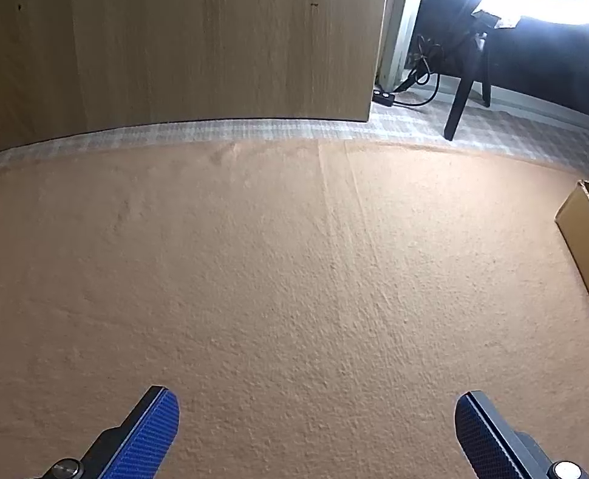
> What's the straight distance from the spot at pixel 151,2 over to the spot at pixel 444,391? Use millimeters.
491
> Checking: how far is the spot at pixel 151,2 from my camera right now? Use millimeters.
352
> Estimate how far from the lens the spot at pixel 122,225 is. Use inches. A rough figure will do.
13
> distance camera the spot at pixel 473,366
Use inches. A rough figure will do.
10
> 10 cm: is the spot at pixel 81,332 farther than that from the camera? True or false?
true
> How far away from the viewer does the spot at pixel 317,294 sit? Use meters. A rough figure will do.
0.29
